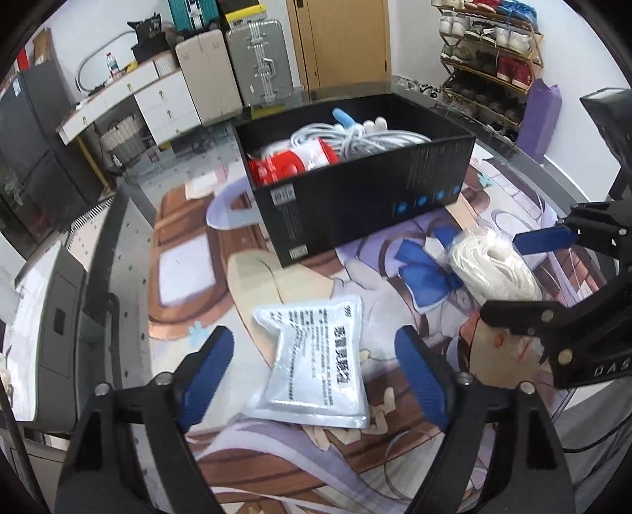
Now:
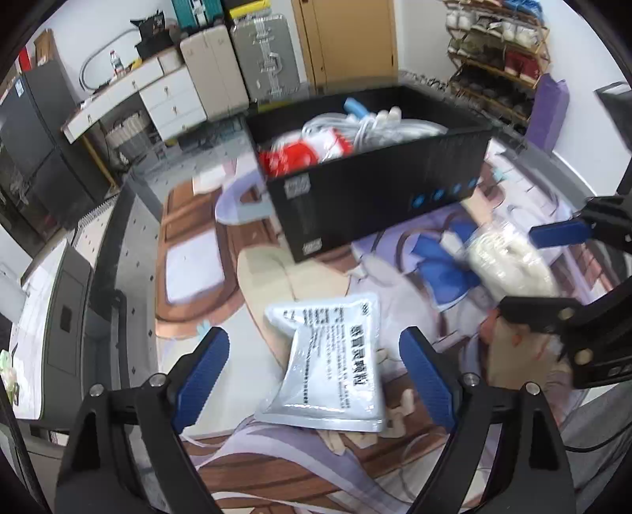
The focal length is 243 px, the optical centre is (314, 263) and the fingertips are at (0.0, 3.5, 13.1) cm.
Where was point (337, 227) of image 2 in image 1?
[322, 233]
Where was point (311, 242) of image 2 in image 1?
[297, 247]
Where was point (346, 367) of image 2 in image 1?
[330, 366]
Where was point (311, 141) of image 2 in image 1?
[299, 150]
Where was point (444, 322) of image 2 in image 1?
[425, 324]
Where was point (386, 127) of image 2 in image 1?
[372, 136]
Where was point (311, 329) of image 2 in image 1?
[296, 330]
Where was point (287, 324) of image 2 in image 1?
[274, 325]
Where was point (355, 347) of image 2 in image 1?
[338, 347]
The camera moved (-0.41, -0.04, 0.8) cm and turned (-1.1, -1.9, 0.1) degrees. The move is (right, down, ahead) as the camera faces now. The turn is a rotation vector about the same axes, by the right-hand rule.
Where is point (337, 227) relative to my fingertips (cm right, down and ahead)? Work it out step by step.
In image 1: (322, 233)
Lens distortion: small
Corrected for the turn = (322, 233) rotated by (1.1, 1.9, -0.1) degrees = (330, 228)
Shift in x = 330 - 337 = -7 px, too small to triangulate
Estimated depth: about 15.8 cm
Right of the camera = (x - centre x) * depth / focal length = (337 - 314) * 15.8 / 243 = 1.5 cm
Down from the camera = (y - centre y) * depth / focal length = (227 - 263) * 15.8 / 243 = -2.3 cm
From the fingertips = (right, down, depth) - fingertips = (1.5, -2.3, 15.8) - (0.0, 3.5, 13.1) = (1.5, -5.8, 2.7) cm
Between the fingers? no
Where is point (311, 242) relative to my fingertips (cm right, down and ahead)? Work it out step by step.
In image 1: (297, 247)
Lens distortion: small
Corrected for the turn = (297, 247) rotated by (1.1, 1.9, -0.1) degrees = (305, 242)
Shift in x = 305 - 311 = -6 px, too small to triangulate
Estimated depth: about 16.0 cm
Right of the camera = (x - centre x) * depth / focal length = (311 - 314) * 16.0 / 243 = -0.2 cm
Down from the camera = (y - centre y) * depth / focal length = (242 - 263) * 16.0 / 243 = -1.4 cm
From the fingertips = (right, down, depth) - fingertips = (-0.2, -1.4, 16.0) - (0.0, 3.5, 13.1) = (-0.2, -4.9, 2.9) cm
Between the fingers? no
